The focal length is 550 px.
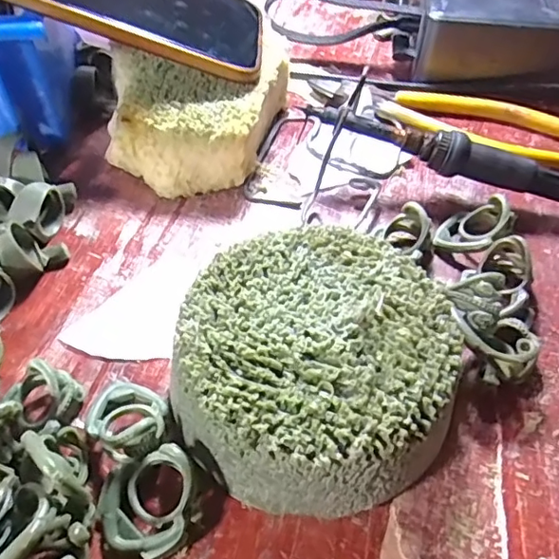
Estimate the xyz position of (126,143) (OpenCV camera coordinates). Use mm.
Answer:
(-80, -71, 288)

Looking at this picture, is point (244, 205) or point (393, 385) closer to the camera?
point (393, 385)

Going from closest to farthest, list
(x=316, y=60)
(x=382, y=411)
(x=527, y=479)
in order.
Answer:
(x=382, y=411) → (x=527, y=479) → (x=316, y=60)

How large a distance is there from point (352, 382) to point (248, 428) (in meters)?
0.037

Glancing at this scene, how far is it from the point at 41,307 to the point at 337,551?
6.47 inches

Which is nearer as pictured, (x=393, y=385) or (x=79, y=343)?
(x=393, y=385)

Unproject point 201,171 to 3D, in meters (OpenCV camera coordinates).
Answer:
(-0.041, -0.056, 0.287)

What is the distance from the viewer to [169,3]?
29.1cm

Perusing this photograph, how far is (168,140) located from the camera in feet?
0.908

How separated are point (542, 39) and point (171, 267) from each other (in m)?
0.256

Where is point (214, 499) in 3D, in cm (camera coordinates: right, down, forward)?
(-2.4, 8.0, 19.8)

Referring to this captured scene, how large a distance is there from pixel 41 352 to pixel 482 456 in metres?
0.186

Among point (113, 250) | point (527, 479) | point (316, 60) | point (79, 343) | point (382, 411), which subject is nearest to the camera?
point (382, 411)

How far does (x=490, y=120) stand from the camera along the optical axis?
0.345 metres

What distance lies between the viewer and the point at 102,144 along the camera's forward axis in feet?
1.058

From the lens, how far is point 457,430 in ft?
0.718

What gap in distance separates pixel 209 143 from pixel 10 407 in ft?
0.506

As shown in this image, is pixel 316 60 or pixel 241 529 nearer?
pixel 241 529

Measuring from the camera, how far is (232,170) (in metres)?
0.289

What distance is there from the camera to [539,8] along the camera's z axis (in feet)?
1.081

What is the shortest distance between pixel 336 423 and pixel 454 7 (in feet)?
0.895

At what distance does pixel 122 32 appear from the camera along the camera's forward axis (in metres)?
0.263

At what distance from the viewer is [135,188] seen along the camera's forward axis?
0.301 metres
